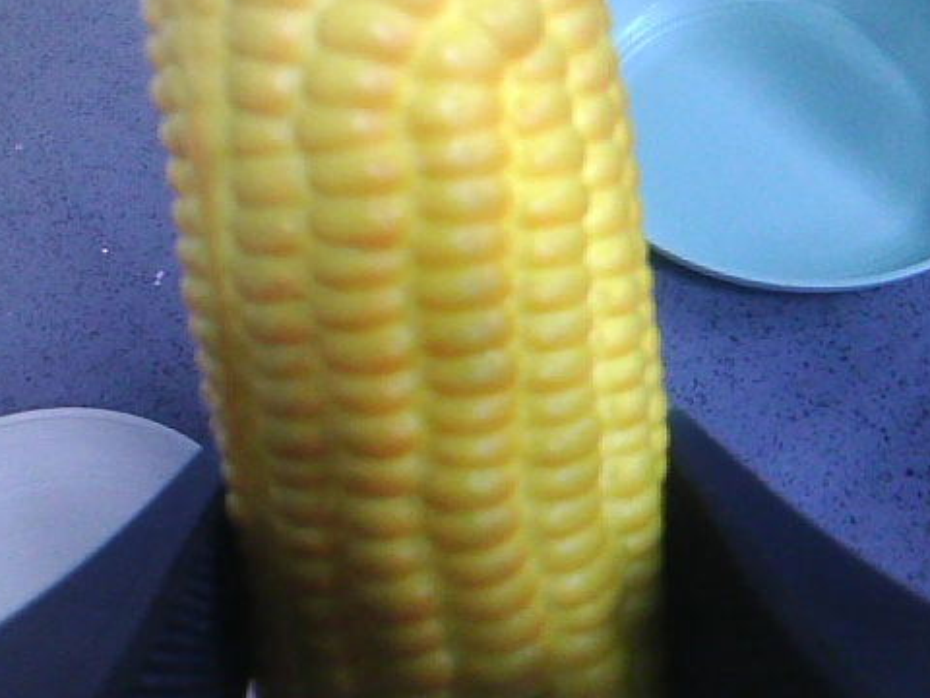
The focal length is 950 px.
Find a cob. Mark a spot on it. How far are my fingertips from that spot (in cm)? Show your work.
Where the fingertips would meet: pixel (448, 477), depth ≈ 12.0 cm
Cob: pixel (417, 260), depth ≈ 8.2 cm
Forward = object depth − fingertip depth = 8.2 − 12.0 = -3.8 cm
Right of the fingertips ≈ -0.3 cm
Down from the fingertips ≈ -2.8 cm
Straight-line distance = √(forward² + right² + down²) = √((-3.8)² + (-0.3)² + (-2.8)²) = 4.7 cm
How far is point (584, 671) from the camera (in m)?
0.092
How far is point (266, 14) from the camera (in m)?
0.081
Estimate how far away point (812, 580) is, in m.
0.081
